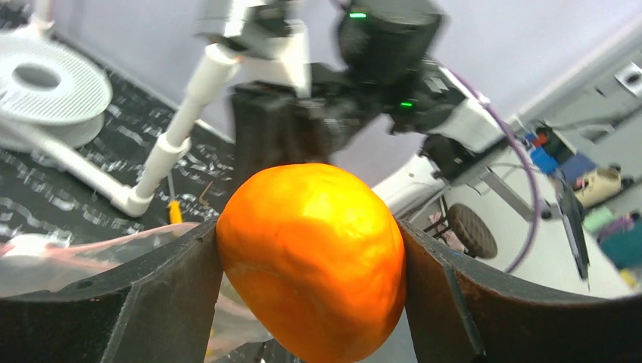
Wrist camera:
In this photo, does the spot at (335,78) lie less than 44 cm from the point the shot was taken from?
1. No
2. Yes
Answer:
2
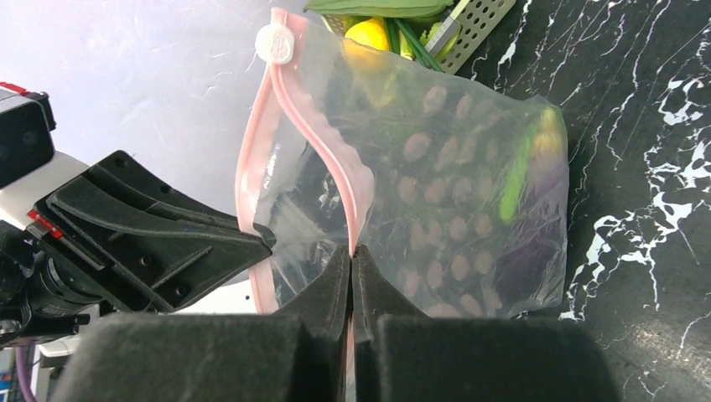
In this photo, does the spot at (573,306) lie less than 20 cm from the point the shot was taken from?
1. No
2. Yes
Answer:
1
